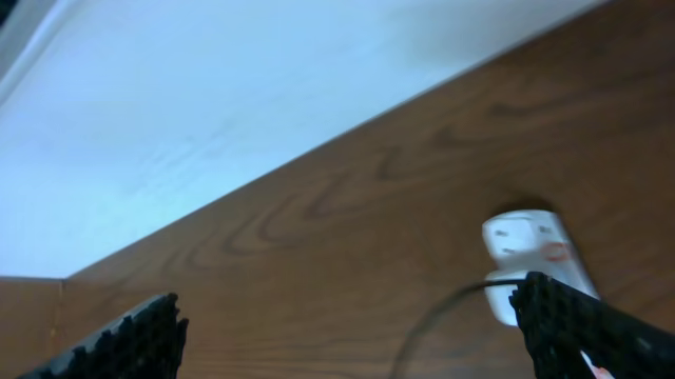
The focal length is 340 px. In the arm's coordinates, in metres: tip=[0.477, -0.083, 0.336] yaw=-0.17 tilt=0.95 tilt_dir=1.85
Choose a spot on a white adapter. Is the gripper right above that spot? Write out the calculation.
White adapter: at (528, 242)
Spot straight below the gripper: (503, 326)
Error right in the picture ≈ 0.042 m
Error up in the picture ≈ 0.077 m
Picture right, in the arm's axes = (cos(yaw), sin(yaw)) = (cos(-0.17), sin(-0.17)) = (0.986, -0.169)
Picture up, in the arm's axes = (-sin(yaw), cos(yaw)) = (0.169, 0.986)
Move = error right * picture right + error up * picture up = 0.042 * (0.986, -0.169) + 0.077 * (0.169, 0.986) = (0.054, 0.069) m
Goal = tip + move = (0.477, -0.083) + (0.054, 0.069) = (0.531, -0.014) m
Distance to move = sqrt(0.054^2 + 0.069^2) = 0.088 m
Lined up (within 0.02 m)? 0.088 >= 0.02, so no
